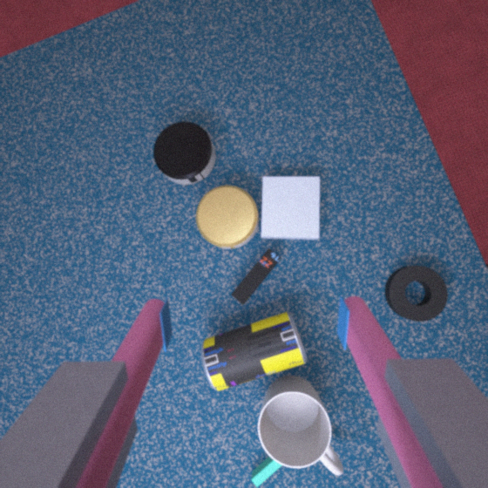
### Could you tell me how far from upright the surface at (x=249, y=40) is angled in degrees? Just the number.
90

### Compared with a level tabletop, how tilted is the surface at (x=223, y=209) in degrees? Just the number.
0

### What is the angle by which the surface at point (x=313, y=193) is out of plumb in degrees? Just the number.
90

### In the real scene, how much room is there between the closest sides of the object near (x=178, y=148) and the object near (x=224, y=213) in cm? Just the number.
3

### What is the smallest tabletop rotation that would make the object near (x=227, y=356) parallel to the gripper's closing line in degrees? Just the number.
18

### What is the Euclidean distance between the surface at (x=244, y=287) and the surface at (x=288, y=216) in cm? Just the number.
11

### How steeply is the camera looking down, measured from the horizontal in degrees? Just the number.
81

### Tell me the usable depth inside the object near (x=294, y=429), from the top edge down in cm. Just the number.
7

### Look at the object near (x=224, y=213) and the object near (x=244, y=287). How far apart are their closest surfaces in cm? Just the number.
3

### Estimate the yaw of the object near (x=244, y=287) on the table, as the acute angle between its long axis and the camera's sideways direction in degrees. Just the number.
51

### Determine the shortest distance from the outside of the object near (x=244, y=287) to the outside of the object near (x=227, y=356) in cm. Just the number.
3

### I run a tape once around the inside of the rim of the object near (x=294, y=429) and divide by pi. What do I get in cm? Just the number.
8

